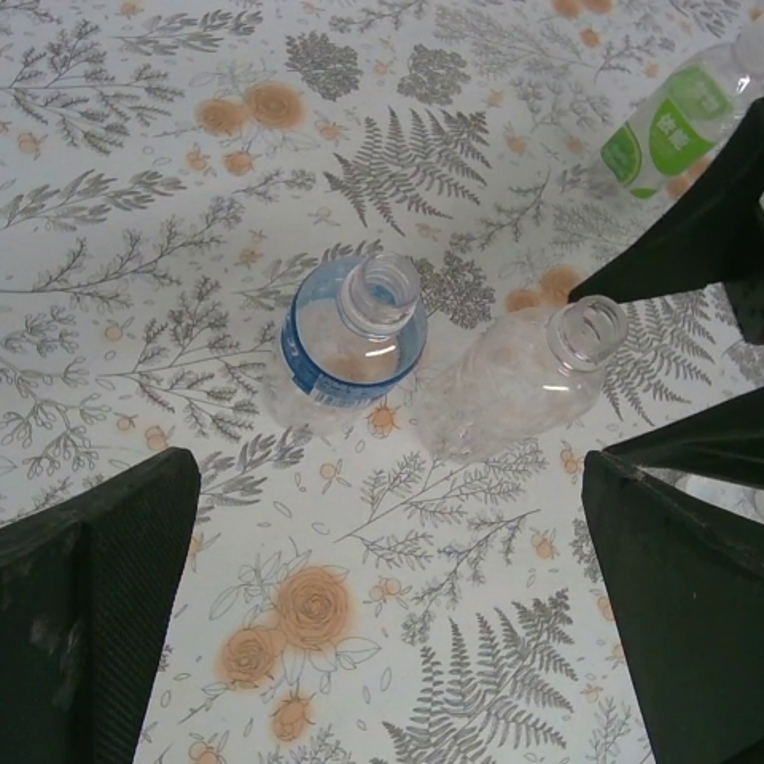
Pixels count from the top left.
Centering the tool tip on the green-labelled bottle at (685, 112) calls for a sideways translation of 20.3 cm right.
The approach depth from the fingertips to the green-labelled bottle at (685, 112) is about 33.8 cm.
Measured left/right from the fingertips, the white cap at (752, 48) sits 22.8 cm right.
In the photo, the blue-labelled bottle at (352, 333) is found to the left of the gripper.
